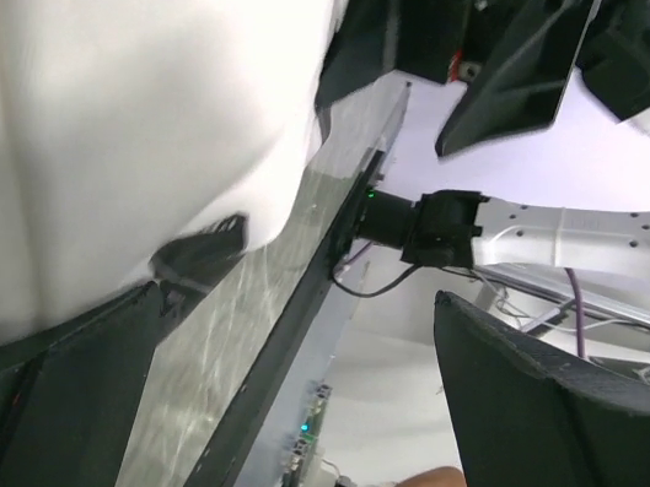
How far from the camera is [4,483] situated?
0.07 m

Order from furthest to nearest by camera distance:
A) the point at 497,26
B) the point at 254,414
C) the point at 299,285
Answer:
the point at 299,285 → the point at 254,414 → the point at 497,26

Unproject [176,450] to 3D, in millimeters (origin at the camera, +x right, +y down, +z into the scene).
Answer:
(-81, 114, 260)

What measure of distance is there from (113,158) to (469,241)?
1.497 feet

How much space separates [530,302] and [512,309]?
35 mm

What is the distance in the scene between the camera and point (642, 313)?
0.94 m

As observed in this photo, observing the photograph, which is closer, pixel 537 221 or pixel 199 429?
pixel 199 429

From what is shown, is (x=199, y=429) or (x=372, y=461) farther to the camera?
(x=372, y=461)

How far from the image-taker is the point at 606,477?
6.2 cm

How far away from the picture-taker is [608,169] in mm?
768

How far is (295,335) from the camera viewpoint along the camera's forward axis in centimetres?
46.8

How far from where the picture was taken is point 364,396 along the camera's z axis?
146.3 cm

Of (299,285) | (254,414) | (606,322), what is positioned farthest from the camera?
(606,322)

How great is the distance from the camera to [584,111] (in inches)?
28.39

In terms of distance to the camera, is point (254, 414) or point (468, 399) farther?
point (254, 414)

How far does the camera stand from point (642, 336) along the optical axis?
0.96 metres

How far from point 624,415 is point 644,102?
0.34 meters

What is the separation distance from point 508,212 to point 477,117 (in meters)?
0.32

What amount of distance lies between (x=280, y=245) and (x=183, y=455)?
0.469 feet

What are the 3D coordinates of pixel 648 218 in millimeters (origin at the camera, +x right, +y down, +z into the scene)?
(307, -23, 460)

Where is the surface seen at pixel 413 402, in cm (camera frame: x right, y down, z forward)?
(26.1, 47.3, 142.9)

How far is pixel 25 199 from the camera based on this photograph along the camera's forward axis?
0.325 feet
